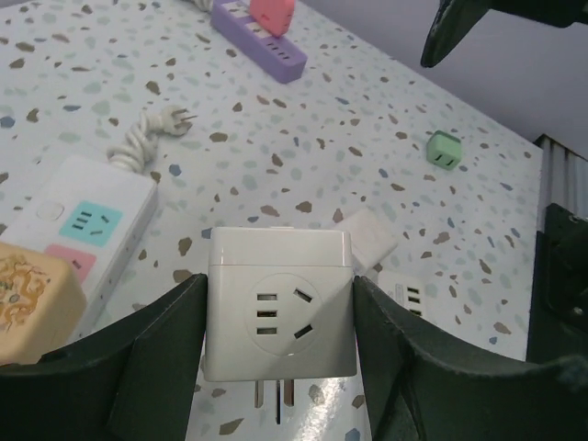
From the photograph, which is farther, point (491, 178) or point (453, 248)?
point (491, 178)

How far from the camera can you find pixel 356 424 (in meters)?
0.280

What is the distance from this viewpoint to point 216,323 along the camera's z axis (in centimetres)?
13.3

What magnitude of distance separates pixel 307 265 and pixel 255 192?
24.6 cm

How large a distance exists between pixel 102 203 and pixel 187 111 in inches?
6.91

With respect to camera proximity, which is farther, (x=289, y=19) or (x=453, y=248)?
(x=289, y=19)

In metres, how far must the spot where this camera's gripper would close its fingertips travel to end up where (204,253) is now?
0.190

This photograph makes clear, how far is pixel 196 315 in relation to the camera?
125 mm

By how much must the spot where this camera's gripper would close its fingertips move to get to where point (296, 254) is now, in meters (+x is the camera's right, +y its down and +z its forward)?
(0.007, -0.012, -0.004)

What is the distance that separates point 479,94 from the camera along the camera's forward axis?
0.655 m

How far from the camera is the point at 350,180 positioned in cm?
43.4

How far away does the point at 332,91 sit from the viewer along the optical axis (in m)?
0.530

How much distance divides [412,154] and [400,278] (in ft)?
0.761

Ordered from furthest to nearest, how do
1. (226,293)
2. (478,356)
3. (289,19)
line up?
(289,19) → (226,293) → (478,356)

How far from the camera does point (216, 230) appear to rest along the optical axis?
0.144m

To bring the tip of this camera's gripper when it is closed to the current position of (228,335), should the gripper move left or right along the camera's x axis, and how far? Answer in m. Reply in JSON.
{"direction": "left", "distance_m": 0.018}

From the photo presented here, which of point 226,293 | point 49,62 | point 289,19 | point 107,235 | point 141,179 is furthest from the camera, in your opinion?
point 289,19

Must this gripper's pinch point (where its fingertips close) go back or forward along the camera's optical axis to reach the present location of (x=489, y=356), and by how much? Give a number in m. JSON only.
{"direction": "back", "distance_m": 0.078}

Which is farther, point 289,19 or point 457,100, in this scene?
point 457,100

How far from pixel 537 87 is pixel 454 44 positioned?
1.948 ft

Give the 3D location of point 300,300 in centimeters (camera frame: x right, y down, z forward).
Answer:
(0.0, 3.0, 13.9)

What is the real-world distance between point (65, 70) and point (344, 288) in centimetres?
42.2

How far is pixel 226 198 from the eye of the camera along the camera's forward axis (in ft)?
1.190

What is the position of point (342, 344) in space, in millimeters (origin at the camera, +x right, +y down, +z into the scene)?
(16, 46, 138)

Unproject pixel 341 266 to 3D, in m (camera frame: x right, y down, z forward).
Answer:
(0.017, 0.018, 0.145)

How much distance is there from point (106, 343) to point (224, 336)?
57 millimetres

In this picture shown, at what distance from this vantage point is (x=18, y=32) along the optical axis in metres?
0.402
